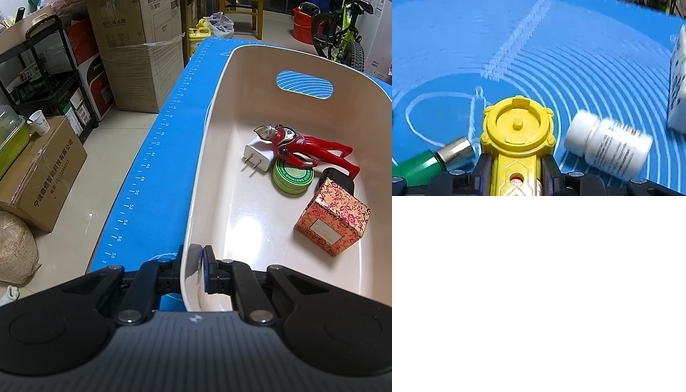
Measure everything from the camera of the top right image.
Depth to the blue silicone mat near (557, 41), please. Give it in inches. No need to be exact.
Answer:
14 inches
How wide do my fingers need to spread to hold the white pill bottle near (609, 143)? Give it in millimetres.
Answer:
39 millimetres
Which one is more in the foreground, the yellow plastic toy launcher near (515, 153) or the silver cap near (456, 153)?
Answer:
The yellow plastic toy launcher
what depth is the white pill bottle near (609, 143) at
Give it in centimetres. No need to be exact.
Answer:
19 centimetres
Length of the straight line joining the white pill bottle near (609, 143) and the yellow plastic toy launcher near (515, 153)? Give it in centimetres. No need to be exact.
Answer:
10 centimetres
